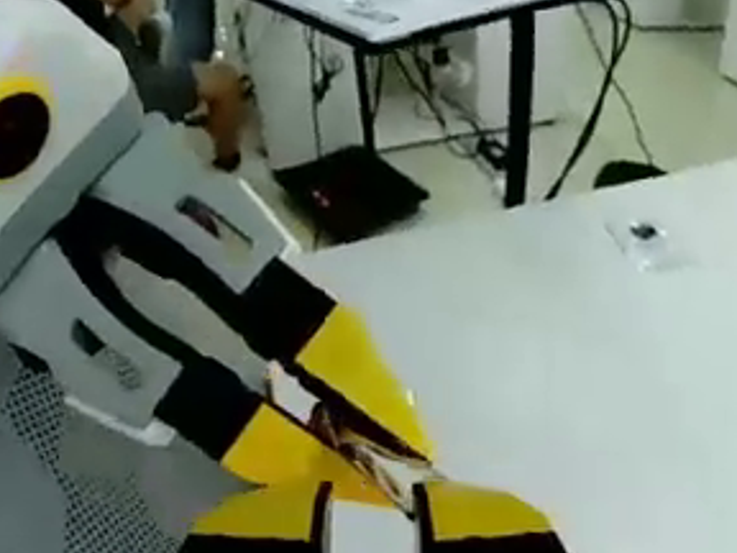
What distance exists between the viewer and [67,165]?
0.127 metres

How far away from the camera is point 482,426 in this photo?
1.024 feet

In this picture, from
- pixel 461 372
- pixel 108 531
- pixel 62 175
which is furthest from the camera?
pixel 461 372

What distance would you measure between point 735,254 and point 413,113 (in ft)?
6.141

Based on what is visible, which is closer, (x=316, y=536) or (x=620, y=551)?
(x=316, y=536)

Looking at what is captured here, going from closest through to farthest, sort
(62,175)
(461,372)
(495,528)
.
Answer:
(495,528) < (62,175) < (461,372)

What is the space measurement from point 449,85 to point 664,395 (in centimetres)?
195.2

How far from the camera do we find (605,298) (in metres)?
0.377

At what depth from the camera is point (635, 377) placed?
0.323 m

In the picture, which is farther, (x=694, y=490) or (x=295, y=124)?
(x=295, y=124)

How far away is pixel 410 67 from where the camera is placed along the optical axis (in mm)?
2203

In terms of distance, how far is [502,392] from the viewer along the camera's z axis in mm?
329

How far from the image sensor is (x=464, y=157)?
6.485 ft

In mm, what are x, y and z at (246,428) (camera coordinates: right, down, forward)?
(-33, 41, 140)

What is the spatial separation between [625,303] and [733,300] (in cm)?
9.6

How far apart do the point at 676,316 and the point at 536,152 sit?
175.1 cm

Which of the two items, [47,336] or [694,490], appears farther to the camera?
[694,490]

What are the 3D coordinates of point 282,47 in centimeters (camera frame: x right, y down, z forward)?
(-28.2, -74.6, 164.5)

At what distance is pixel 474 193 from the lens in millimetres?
1803

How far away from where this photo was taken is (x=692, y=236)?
1.365 feet

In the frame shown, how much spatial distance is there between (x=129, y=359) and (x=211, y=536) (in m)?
0.068

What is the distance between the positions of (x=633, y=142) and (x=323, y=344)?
2.210 meters

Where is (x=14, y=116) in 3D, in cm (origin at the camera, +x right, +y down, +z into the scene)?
(-8.3, -3.6, 10.3)
